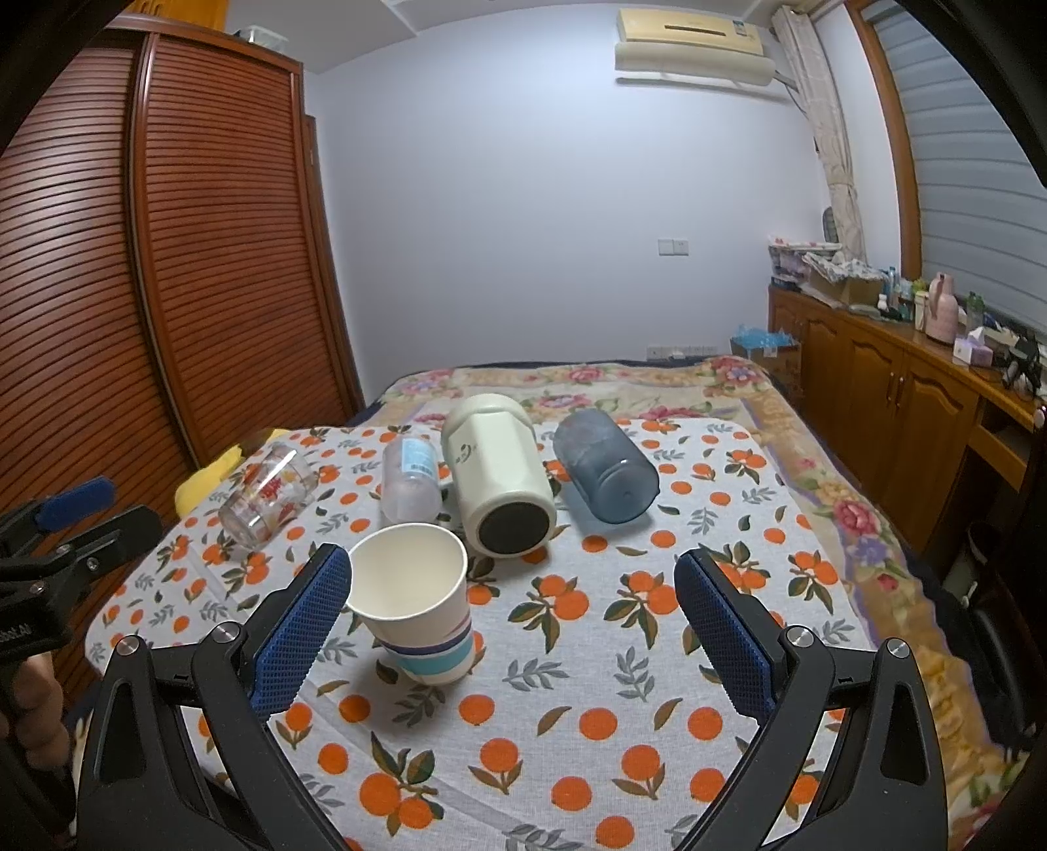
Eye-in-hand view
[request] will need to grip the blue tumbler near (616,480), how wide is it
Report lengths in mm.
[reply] 59
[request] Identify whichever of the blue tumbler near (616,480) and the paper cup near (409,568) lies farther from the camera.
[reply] blue tumbler
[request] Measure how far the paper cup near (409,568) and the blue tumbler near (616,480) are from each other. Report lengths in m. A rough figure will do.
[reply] 0.17
